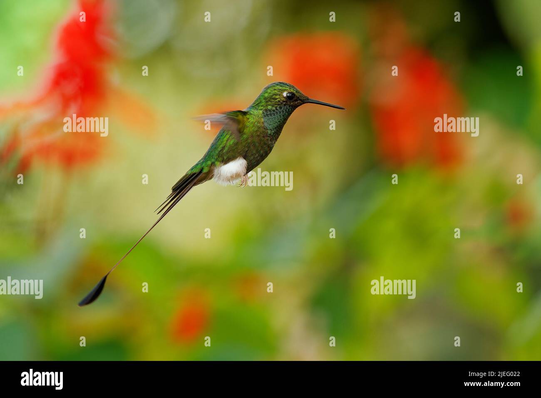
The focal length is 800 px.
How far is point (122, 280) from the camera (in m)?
0.373
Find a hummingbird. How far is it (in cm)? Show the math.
Position in the image: (232, 151)
Edges: (80, 300), (297, 88)
Size in pixels = √((297 - 80)² + (300 - 88)²) = 303 px
Real size ≈ 9.9 cm
Distance = focal length × real size / size in pixels = 800 × 9.9 / 303 = 26.1 cm
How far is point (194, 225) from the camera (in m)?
0.453
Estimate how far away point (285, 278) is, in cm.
38.8
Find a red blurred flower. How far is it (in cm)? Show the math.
Position in the image: (409, 98)
Edges: (384, 7), (428, 162)
Size in pixels = √((428 - 384)² + (162 - 7)²) = 161 px
Real size ≈ 8.4 cm
Distance = focal length × real size / size in pixels = 800 × 8.4 / 161 = 41.7 cm
